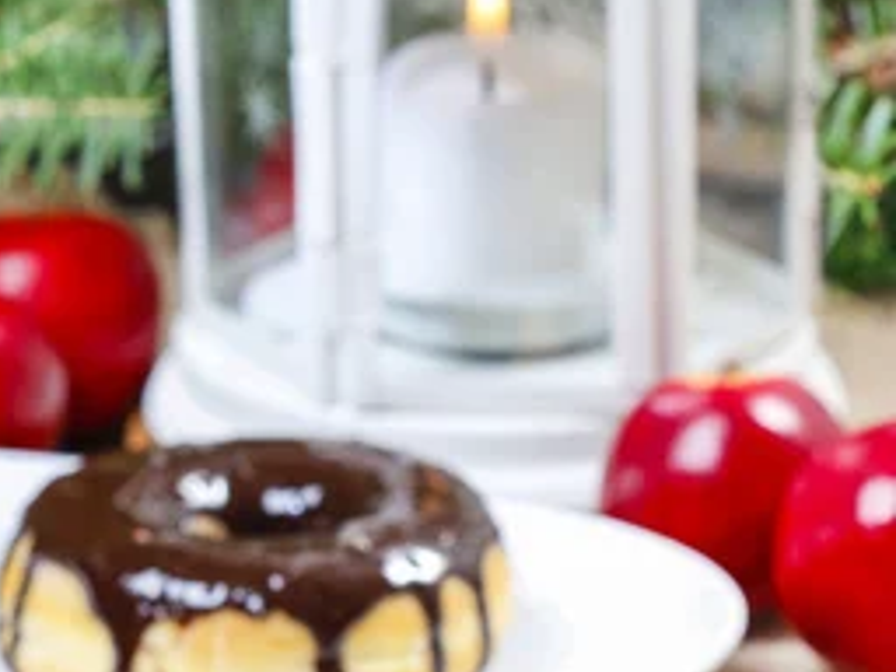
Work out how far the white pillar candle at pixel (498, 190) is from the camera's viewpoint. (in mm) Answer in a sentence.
The z-distance from the camera to the white pillar candle at pixel (498, 190) is 1003 millimeters.
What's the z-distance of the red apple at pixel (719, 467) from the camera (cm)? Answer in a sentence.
The red apple at pixel (719, 467) is at a depth of 96.1 centimeters.
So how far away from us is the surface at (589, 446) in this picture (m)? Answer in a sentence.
The range from the camera to the surface at (589, 446) is 1.000 meters.
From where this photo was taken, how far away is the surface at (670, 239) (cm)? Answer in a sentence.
Measured from the camera, the surface at (670, 239) is 98.1 centimeters away.
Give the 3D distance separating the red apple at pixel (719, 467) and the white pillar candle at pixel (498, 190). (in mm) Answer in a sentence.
The straight-line distance between the red apple at pixel (719, 467) and the white pillar candle at pixel (498, 190) is 81 millimeters.
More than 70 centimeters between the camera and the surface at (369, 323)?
Yes.
